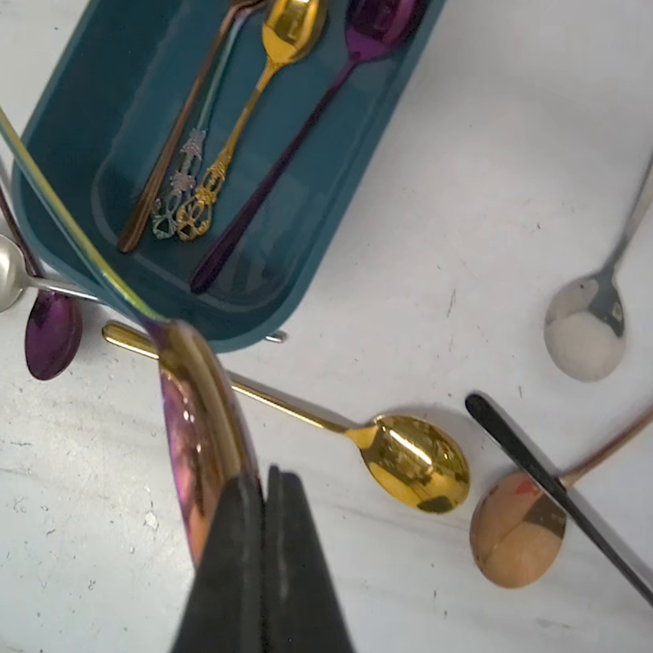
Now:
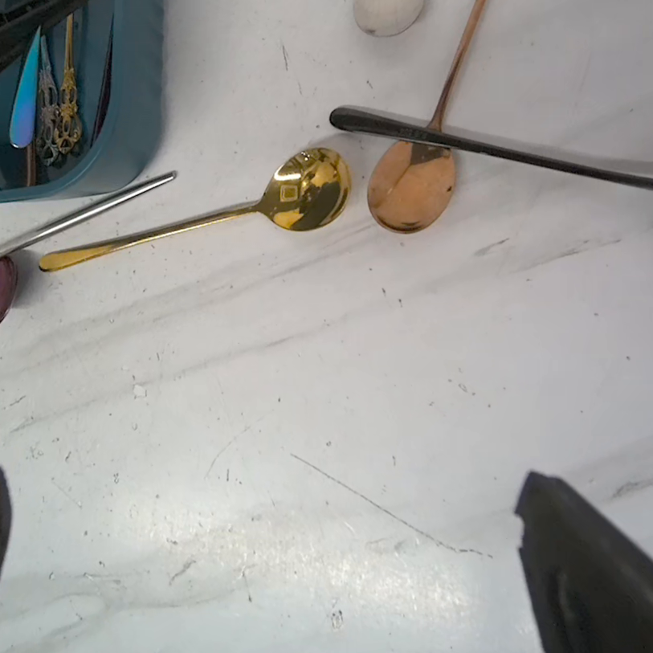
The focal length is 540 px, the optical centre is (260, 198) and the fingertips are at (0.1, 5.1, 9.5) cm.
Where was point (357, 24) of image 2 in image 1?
[544, 336]
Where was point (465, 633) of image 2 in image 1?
out of view
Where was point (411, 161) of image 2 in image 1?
[528, 515]
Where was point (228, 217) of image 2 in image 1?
[321, 423]
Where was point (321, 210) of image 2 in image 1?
[427, 506]
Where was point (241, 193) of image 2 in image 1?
[342, 404]
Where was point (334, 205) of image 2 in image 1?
[441, 508]
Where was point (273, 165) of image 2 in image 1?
[388, 401]
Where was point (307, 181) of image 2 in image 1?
[432, 472]
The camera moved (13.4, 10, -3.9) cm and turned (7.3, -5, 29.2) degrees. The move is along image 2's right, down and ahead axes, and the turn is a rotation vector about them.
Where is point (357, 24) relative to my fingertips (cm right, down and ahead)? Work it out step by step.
Match in image 1: (544, 336)
Lens distortion: small
Corrected for the turn = (544, 336) rotated by (-7.3, 5, -29.2) degrees = (666, 234)
Disparity in x = 666 - 357 = 309 px
Pixels from centre = 666 - 260 = 406 px
Depth = (focal length × move right - pixels from centre × move ahead) / disparity = (540 × 13.4 - 406 × (-3.9)) / 309 = (7236 - (-1583.4)) / 309 = 8819.4 / 309 = 28.5 cm
Right of the camera ≈ 5.1 cm
Down from the camera ≈ -8.6 cm
From the fingertips = (right, down, depth) - fingertips = (5.1, -8.6, 28.5) - (0.1, 5.1, 9.5) = (5.0, -13.7, 19.0) cm
Would closing now pinch that exact spot? no
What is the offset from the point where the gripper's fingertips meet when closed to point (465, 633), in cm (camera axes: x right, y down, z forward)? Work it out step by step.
Match in image 1: out of view, so can't triangulate
Depth by eye ≈ 24.2 cm
Right of the camera ≈ 9.2 cm
Down from the camera ≈ 18.2 cm
From the fingertips = (right, down, depth) - fingertips = (9.2, 18.2, 24.2) - (0.1, 5.1, 9.5) = (9.1, 13.1, 14.7) cm
Would closing now pinch that exact spot? no
